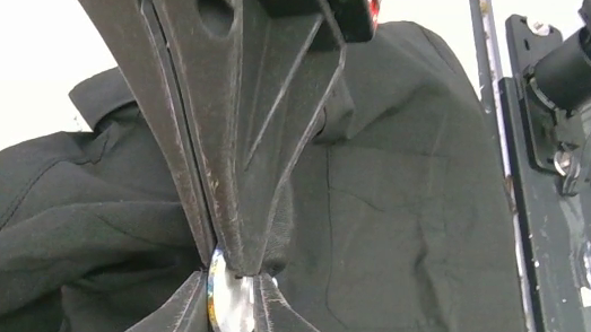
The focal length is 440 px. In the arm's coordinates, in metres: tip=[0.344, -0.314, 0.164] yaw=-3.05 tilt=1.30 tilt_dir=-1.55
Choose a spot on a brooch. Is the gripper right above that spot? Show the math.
Brooch: at (229, 304)
Where the gripper would land: (231, 283)
Offset right in the picture ~ -0.001 m
Offset up in the picture ~ -0.008 m
Picture right, in the arm's axes = (cos(yaw), sin(yaw)) = (cos(-3.05), sin(-3.05)) = (-0.996, -0.091)
Picture up, in the arm's axes = (-sin(yaw), cos(yaw)) = (0.091, -0.996)
Move = offset right * picture right + offset up * picture up = -0.001 * (-0.996, -0.091) + (-0.008) * (0.091, -0.996) = (0.000, 0.008) m
Target = tip + move = (0.344, -0.314) + (0.000, 0.008) = (0.344, -0.306) m
Length of the move = sqrt(0.000**2 + 0.008**2) = 0.008 m
Lined up (within 0.02 m)? 0.008 < 0.02, so yes
